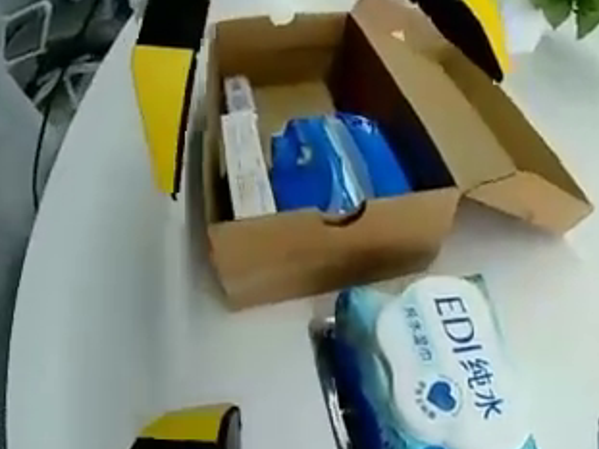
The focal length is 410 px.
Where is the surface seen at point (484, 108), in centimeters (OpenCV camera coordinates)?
(20.3, -13.3, 41.1)

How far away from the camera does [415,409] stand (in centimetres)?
16.9

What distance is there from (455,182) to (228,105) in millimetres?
250

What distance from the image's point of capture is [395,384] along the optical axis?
179 millimetres

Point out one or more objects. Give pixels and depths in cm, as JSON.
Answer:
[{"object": "wipes pack", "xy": [438, 405], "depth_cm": 17.0}]

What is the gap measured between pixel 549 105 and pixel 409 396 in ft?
1.607

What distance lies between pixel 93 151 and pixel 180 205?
149mm

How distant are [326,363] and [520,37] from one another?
0.607 metres

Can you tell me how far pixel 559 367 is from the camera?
0.241 meters

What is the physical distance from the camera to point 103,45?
6.489ft

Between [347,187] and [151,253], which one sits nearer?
[347,187]

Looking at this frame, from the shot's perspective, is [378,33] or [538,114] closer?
[378,33]

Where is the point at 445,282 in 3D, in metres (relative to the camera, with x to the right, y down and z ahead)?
(0.084, 0.034, 0.224)

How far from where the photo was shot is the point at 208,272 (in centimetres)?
30.5

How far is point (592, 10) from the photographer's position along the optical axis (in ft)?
1.448

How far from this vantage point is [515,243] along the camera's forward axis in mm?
318

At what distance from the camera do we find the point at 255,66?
445mm

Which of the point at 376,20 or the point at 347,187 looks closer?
the point at 347,187
